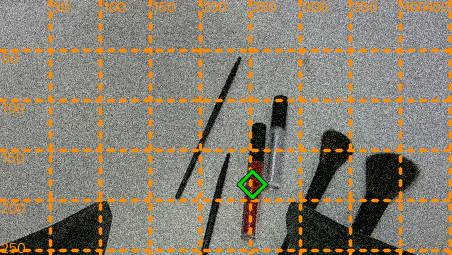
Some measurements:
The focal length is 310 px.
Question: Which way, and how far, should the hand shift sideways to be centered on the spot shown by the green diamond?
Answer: 4.7 cm to the right

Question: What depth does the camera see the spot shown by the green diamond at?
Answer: ~26.4 cm

